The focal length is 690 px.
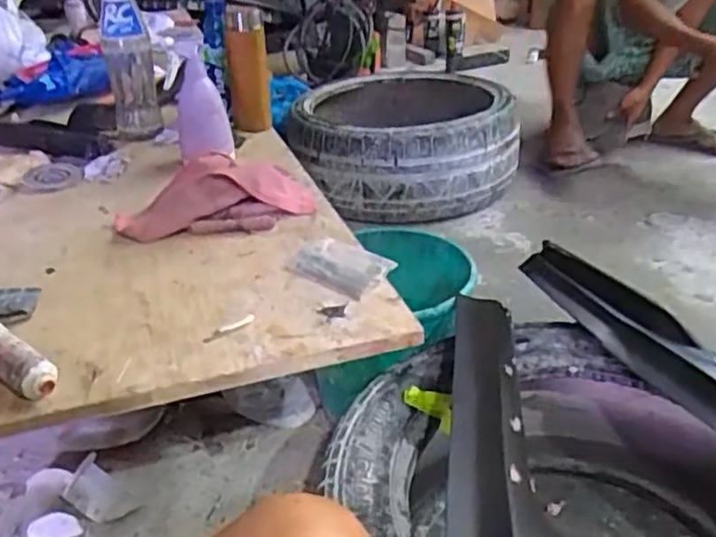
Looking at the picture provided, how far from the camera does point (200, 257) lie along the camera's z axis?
0.851 m

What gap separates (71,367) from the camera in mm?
658

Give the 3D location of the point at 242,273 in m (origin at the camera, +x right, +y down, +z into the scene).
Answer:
(-0.137, 0.006, 0.814)

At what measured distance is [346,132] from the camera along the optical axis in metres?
1.683

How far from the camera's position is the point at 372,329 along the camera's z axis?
0.710 metres

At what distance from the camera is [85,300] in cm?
76.9

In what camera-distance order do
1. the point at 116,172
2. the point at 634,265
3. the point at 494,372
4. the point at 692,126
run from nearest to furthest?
the point at 494,372
the point at 116,172
the point at 634,265
the point at 692,126

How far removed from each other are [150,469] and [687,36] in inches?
67.03

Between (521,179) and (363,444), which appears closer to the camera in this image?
(363,444)

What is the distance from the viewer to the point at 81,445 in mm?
1095

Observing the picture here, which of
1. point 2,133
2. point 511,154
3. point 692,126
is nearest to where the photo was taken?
point 2,133

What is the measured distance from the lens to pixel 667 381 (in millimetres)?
849

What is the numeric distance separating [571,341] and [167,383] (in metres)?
0.540

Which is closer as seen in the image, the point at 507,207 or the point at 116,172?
the point at 116,172

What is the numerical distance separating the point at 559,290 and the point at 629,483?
0.934 ft

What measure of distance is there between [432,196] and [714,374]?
3.182 feet

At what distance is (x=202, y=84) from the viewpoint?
105.2cm

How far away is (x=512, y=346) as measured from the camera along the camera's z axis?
0.902m

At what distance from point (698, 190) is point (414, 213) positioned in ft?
2.509

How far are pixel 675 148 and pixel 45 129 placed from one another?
1.798 meters

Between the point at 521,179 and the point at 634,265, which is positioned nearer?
the point at 634,265

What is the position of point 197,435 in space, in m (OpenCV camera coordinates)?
(-0.261, 0.272, 1.120)

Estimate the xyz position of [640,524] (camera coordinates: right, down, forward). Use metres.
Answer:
(0.379, 0.344, 0.936)
